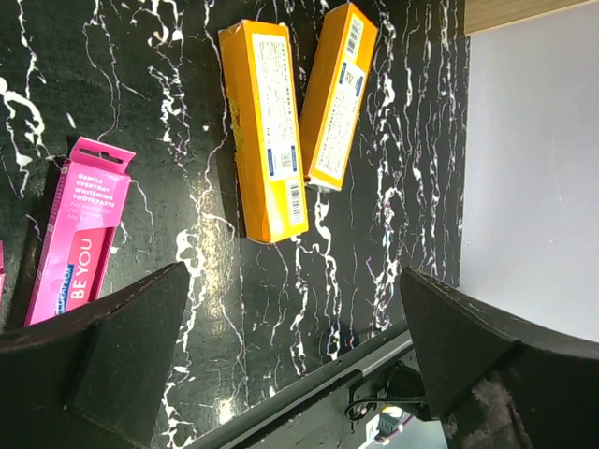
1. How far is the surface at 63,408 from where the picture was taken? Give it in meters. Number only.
0.069
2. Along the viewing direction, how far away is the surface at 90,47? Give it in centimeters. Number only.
24.9
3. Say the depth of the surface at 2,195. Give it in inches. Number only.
8.9
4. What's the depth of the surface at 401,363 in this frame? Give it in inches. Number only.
22.6
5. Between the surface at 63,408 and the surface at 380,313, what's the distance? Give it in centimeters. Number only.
50.9
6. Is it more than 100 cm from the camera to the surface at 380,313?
No
